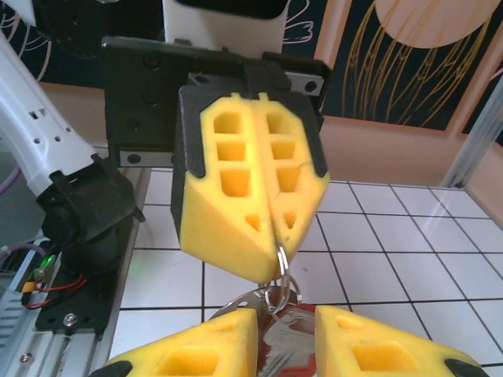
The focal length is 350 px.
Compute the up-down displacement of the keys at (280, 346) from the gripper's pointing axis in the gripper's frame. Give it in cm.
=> 2.0 centimeters down
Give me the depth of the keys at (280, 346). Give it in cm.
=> 11.1 centimeters
